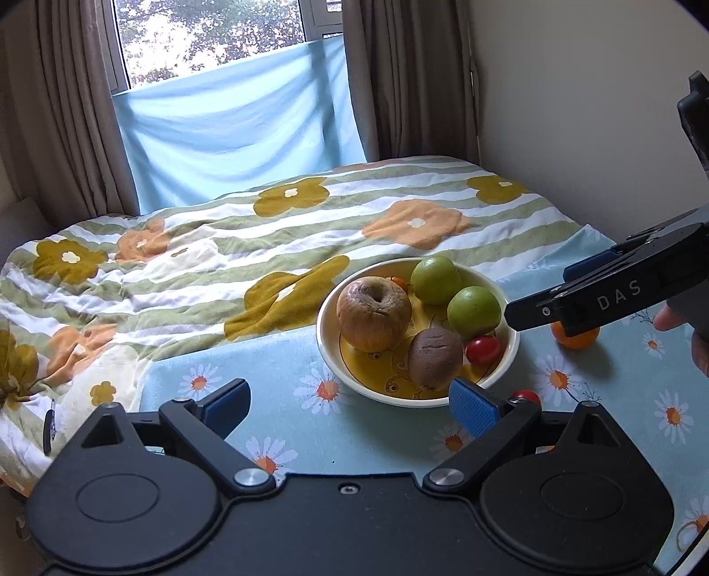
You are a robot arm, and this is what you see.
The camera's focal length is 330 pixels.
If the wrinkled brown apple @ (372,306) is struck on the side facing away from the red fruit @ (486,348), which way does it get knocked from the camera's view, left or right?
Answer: right
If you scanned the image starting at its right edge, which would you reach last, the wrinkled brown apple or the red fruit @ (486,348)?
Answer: the wrinkled brown apple
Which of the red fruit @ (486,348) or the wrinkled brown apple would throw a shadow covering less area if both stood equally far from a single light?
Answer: the red fruit
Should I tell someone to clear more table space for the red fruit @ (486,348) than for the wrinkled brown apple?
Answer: no
